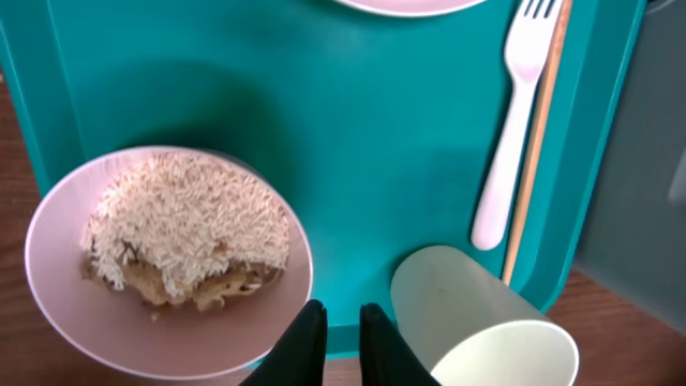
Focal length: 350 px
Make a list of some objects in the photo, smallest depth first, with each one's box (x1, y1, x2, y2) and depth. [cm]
white cup: [391, 246, 579, 386]; 15.2 cm
pink bowl: [25, 147, 313, 380]; 16.9 cm
white rice: [81, 152, 289, 296]; 17.1 cm
wooden chopstick: [503, 0, 572, 285]; 19.3 cm
gray plastic container: [576, 0, 686, 332]; 19.4 cm
teal tray: [0, 0, 645, 356]; 19.4 cm

